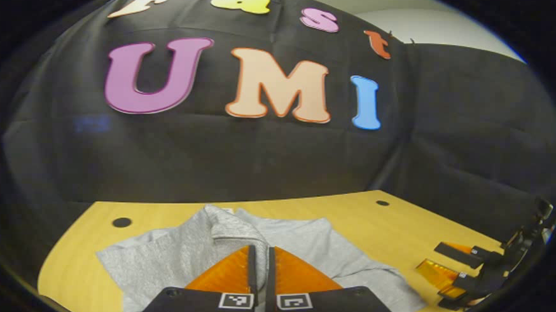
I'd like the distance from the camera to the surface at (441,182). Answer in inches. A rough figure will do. 32
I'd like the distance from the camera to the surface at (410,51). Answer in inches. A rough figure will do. 31
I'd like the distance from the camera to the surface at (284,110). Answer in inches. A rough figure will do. 26
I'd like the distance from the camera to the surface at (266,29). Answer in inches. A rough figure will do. 24
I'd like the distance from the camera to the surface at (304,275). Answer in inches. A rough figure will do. 4
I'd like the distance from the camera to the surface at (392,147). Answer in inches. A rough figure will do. 35
